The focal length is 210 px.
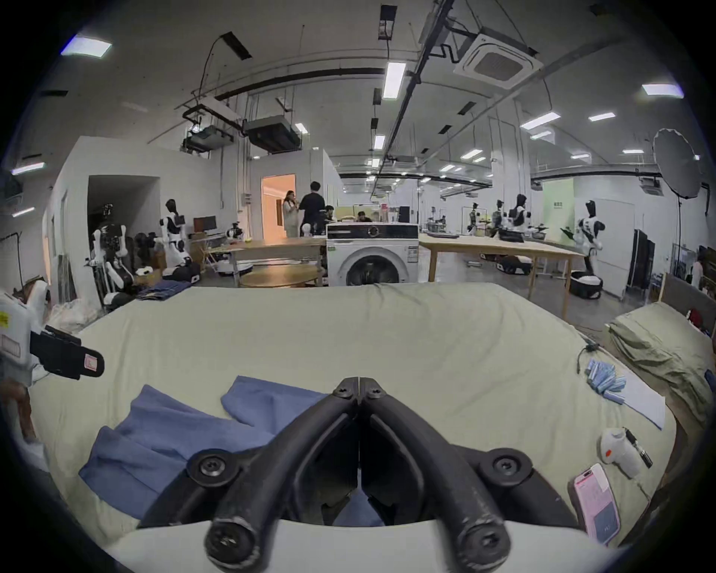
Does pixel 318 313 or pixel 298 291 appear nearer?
pixel 318 313

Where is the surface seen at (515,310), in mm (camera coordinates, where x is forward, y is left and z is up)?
(632, -576, -87)

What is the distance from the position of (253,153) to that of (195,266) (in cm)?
449.5

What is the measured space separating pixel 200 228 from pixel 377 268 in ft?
16.253

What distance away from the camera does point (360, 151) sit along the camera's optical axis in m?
7.340

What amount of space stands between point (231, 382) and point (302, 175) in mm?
6412

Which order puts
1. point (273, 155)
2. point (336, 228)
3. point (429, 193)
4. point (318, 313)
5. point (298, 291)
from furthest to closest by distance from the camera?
point (429, 193), point (273, 155), point (336, 228), point (298, 291), point (318, 313)

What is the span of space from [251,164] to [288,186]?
139.4cm

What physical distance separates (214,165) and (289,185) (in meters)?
2.486

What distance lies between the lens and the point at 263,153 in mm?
5433

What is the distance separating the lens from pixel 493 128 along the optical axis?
4462 millimetres

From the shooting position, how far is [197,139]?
344.2 cm

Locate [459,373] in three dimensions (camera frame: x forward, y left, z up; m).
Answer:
(0.373, -0.205, -0.175)

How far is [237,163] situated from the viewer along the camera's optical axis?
4.728 m

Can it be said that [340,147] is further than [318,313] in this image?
Yes

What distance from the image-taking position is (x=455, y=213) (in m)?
6.830

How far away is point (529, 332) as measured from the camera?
0.486 m

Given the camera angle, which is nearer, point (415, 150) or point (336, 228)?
point (336, 228)

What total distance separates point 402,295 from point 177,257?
12.650 feet

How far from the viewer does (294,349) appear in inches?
18.78

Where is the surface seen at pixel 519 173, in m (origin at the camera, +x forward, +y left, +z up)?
(4.496, -4.796, 3.368)

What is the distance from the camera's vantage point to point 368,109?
5875 millimetres

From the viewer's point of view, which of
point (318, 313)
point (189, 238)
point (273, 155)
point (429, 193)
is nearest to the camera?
point (318, 313)
